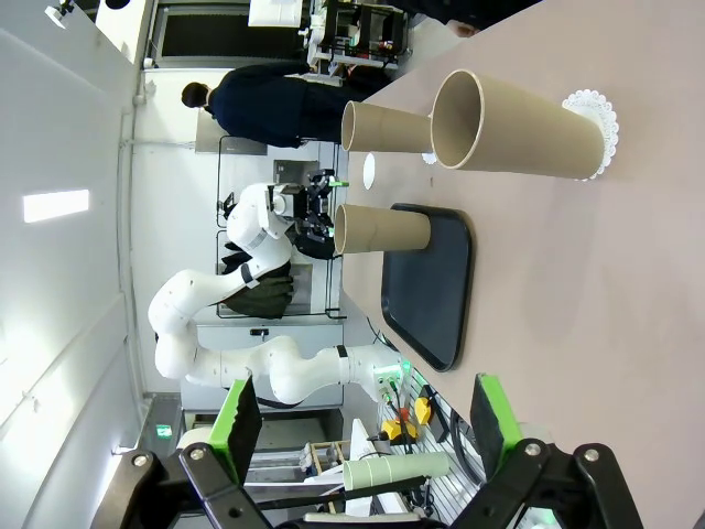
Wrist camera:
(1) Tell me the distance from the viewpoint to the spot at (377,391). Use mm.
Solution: 1158mm
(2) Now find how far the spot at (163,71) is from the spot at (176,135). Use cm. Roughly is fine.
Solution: 75cm
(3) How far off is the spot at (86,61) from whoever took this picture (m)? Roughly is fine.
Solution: 2.34m
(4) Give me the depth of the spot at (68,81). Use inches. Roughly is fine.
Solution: 85in
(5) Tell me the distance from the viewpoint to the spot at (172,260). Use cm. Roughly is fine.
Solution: 420cm
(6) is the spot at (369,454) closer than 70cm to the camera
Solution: No
